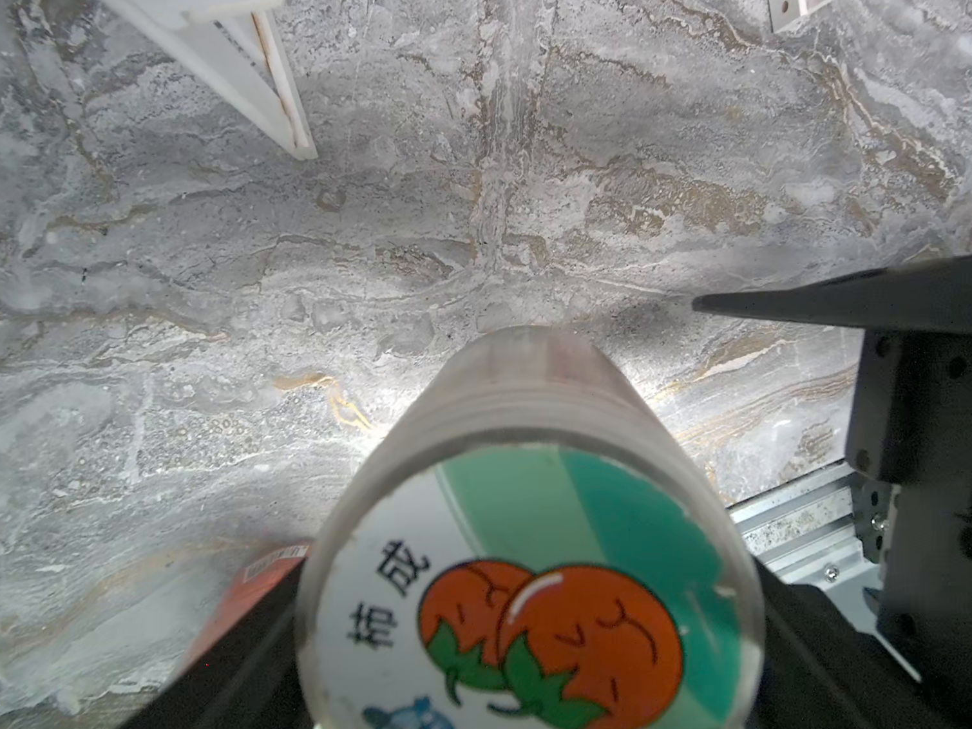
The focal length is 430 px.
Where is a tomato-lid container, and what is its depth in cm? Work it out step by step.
Pixel: (532, 592)
Edges: (317, 537), (738, 535)
Size in the image = √((738 - 317)² + (537 - 535)²) = 421 px
Actual size ≈ 6.3 cm
Distance = focal length · actual size / size in the image = 430 · 6.3 / 421 = 6.4 cm
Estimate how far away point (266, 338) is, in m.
0.23
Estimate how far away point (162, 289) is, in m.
0.21
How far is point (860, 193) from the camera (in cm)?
29.0
